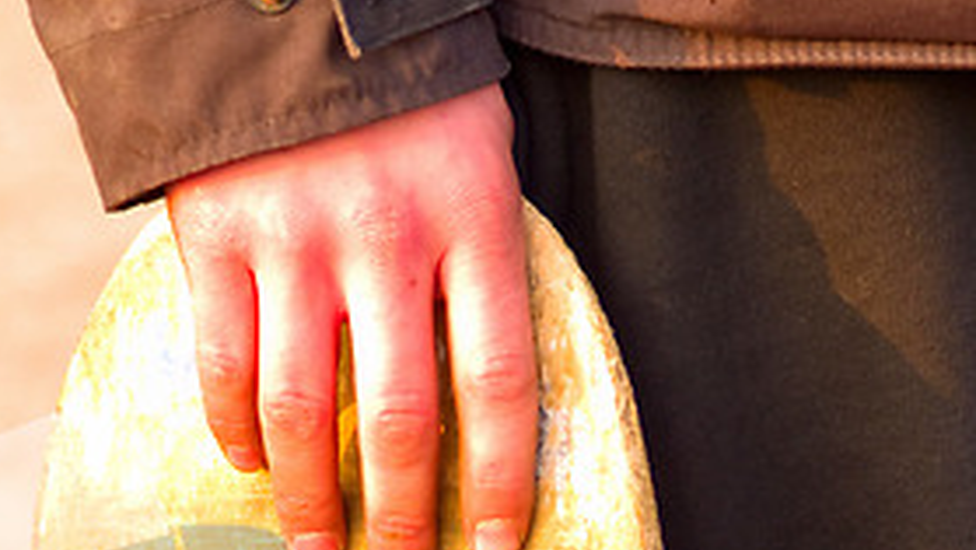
How far away does the jacket cuff at [264, 110] sit from the point where this was shot? I need it in centimeters. Just the number.
98.9
What depth does the camera see the point at [288, 82] at? I need it in centimeters. Just the number.
98.6
Estimate how far from the lens the point at [536, 411] is. I need it in centimeters. Just the number.
102.7
Range to the point at [519, 57]? I need it in centimeters. Just the number.
103.7
Guess how far the point at [341, 113] is from the lens. I need it in centimeters. Just the number.
98.5
